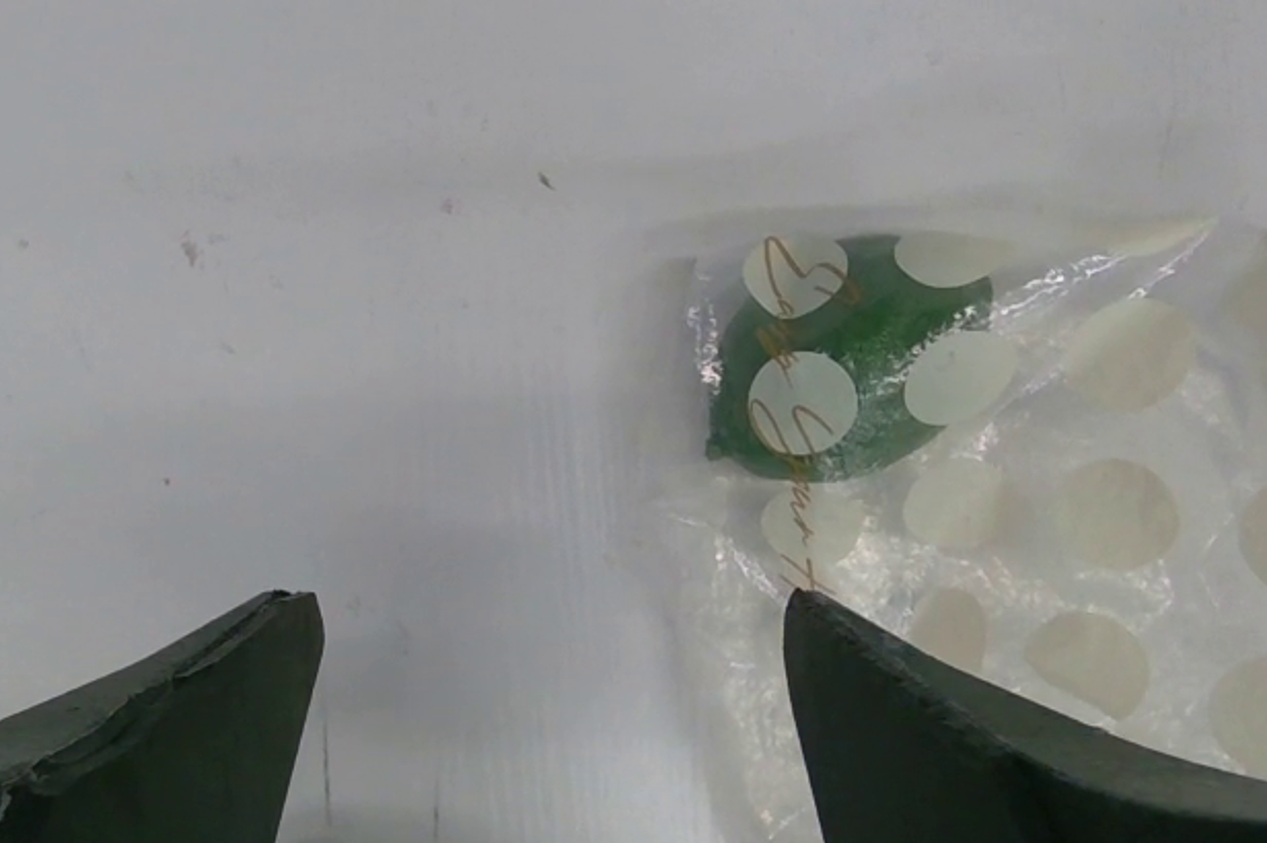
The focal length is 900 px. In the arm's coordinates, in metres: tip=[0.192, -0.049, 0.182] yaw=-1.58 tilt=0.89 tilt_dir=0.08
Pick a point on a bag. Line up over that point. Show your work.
Bag: at (1152, 515)
Spot straight below the gripper: (599, 556)
Gap right in the image ≈ 0.170 m
Gap up in the image ≈ 0.016 m
Image right, in the arm's axes = (cos(yaw), sin(yaw)) = (cos(-1.58), sin(-1.58)) = (-0.009, -1.000)
Image up, in the arm's axes = (-sin(yaw), cos(yaw)) = (1.000, -0.009)
Move = gap right * image right + gap up * image up = 0.170 * (-0.009, -1.000) + 0.016 * (1.000, -0.009) = (0.014, -0.170) m
Goal = tip + move = (0.192, -0.049) + (0.014, -0.170) = (0.206, -0.219) m
Distance to move = sqrt(0.014^2 + (-0.170)^2) = 0.171 m
Lined up to begin with (within 0.02 m)? 0.171 >= 0.02, so no
